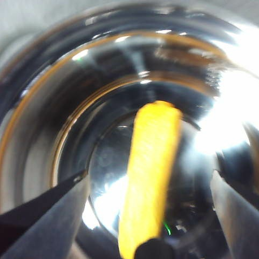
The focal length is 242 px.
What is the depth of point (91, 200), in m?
0.238
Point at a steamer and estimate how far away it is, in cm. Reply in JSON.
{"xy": [38, 108], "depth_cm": 19.5}
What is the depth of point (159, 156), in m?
0.196
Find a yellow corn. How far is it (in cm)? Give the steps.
Pixel: (151, 161)
Edges: (138, 246), (162, 101)
Apparent size = sqrt((162 - 138)^2 + (246 - 101)^2) = 147 px
Real size: about 11.8 cm
Depth = focal length * real size / apparent size = 242 * 11.8 / 147 = 19.4 cm
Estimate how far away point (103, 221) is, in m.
0.232
